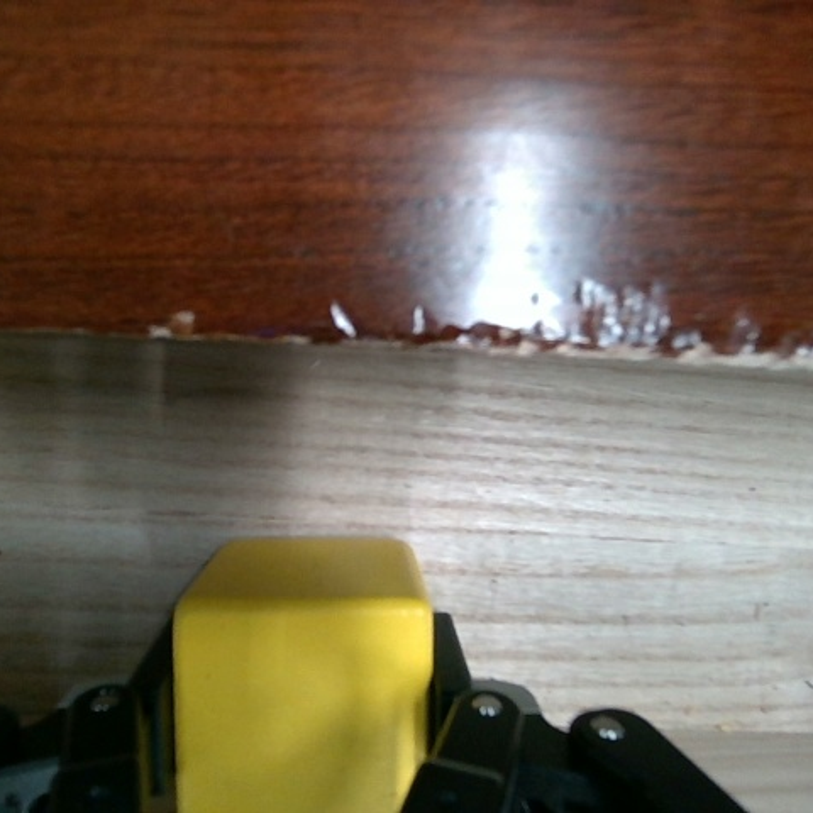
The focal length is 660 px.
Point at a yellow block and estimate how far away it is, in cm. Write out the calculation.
Location: (305, 644)
Endpoints: (175, 675), (431, 675)
Size in pixels = 431 - 175 = 256 px
Real size ≈ 4.9 cm
Distance = focal length × real size / size in pixels = 660 × 4.9 / 256 = 12.6 cm
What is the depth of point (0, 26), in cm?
8.4
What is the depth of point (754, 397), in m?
0.181
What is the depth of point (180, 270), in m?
0.087
